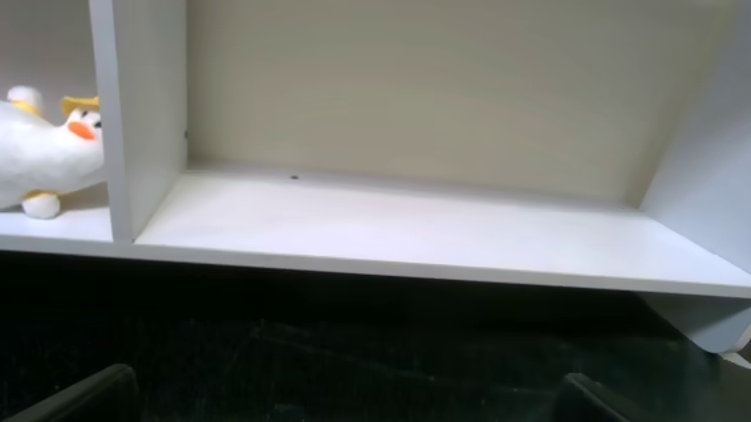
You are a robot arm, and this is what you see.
* **the white plush duck at (11,159) horizontal side vs hand:** Left
* **jaw tips to the white plush duck at (11,159) forward along the gripper's axis:** 0.21 m
